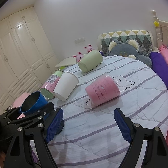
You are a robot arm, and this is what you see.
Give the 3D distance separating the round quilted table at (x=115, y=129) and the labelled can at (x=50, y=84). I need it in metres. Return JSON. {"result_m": 0.27}
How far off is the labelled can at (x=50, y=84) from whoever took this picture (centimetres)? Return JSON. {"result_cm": 29}
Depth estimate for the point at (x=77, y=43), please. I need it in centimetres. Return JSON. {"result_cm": 139}
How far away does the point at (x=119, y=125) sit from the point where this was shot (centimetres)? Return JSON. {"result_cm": 8}
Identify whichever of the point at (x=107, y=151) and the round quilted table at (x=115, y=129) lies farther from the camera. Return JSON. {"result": "round quilted table at (x=115, y=129)"}
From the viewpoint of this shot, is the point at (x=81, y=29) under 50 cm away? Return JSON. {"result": false}
